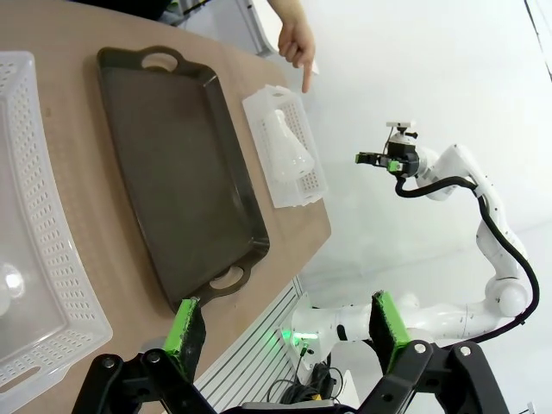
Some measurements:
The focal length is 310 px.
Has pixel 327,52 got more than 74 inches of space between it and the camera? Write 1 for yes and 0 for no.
0
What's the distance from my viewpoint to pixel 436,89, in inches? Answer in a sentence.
Seen from the camera, pixel 436,89 lies at a depth of 51.3 inches.
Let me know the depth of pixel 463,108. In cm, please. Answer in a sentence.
Pixel 463,108 appears at a camera distance of 129.2 centimeters.
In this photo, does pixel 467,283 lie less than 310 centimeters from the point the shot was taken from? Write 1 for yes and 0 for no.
1
